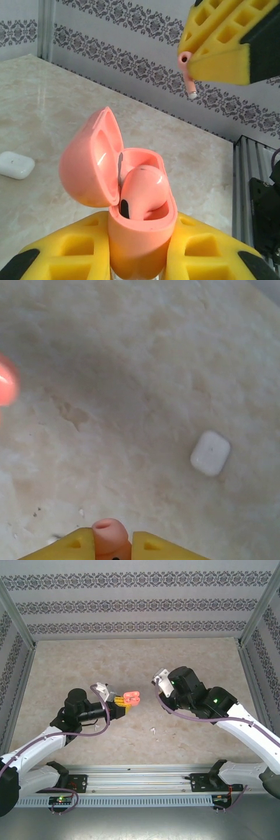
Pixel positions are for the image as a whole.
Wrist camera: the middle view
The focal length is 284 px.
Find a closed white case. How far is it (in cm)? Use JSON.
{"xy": [210, 453], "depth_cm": 37.7}
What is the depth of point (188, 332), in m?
0.46
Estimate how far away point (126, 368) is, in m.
0.42
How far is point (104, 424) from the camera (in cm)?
39.0
